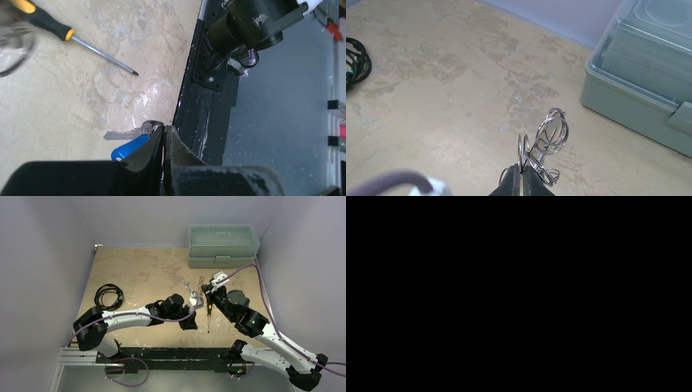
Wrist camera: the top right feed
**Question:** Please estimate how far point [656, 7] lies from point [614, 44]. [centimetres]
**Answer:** 8.9 cm

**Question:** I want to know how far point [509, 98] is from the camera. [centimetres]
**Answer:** 56.5 cm

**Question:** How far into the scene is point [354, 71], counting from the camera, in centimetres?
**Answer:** 54.4 cm

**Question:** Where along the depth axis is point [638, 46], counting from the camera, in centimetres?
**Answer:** 41.9 cm

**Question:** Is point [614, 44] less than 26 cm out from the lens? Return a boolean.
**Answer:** false

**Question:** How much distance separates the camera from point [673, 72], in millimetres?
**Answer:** 412 mm

